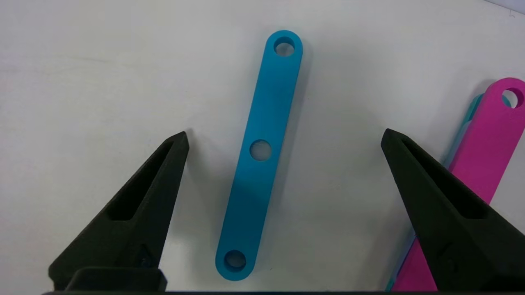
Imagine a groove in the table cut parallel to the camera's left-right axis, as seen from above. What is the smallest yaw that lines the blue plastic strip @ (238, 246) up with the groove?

around 77 degrees

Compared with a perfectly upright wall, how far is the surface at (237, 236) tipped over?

around 88 degrees

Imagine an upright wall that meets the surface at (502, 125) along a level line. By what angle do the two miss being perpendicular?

around 1 degree

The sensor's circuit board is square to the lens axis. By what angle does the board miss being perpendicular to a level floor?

around 83 degrees

